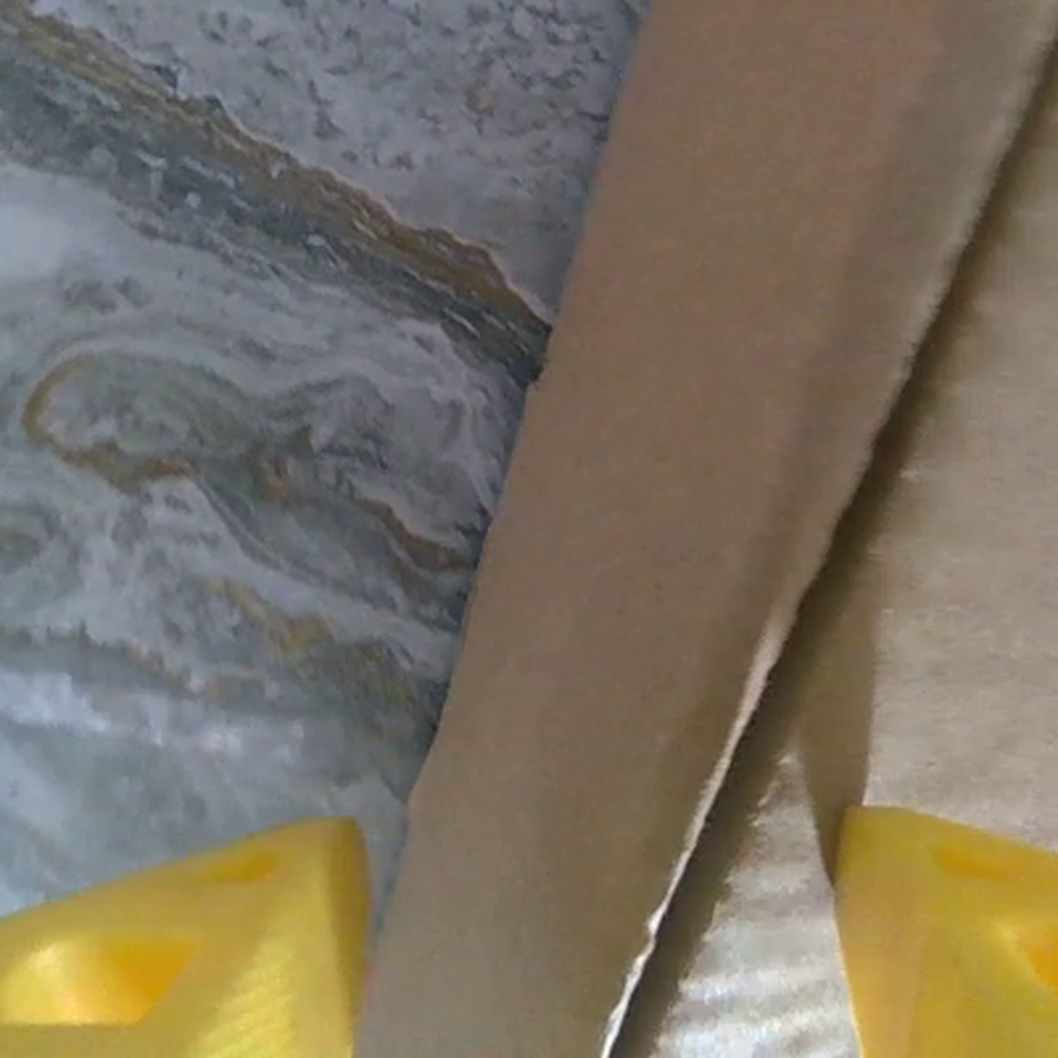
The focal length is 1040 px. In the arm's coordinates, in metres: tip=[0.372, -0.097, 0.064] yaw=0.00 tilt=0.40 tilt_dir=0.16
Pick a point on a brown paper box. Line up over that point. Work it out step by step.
Brown paper box: pixel (893, 93)
Where the gripper would land: (594, 868)
Offset right in the image ≈ 0.021 m
Offset up in the image ≈ 0.065 m
Image right, in the arm's axes = (cos(yaw), sin(yaw)) = (cos(0.00), sin(0.00)) = (1.000, 0.000)
Image up, in the arm's axes = (-sin(yaw), cos(yaw)) = (0.000, 1.000)
Move = offset right * image right + offset up * image up = 0.021 * (1.000, 0.000) + 0.065 * (0.000, 1.000) = (0.021, 0.065) m
Target = tip + move = (0.372, -0.097) + (0.021, 0.065) = (0.393, -0.032) m
Distance to move = sqrt(0.021^2 + 0.065^2) = 0.068 m
Already lined up (within 0.02 m)? 0.068 >= 0.02, so no
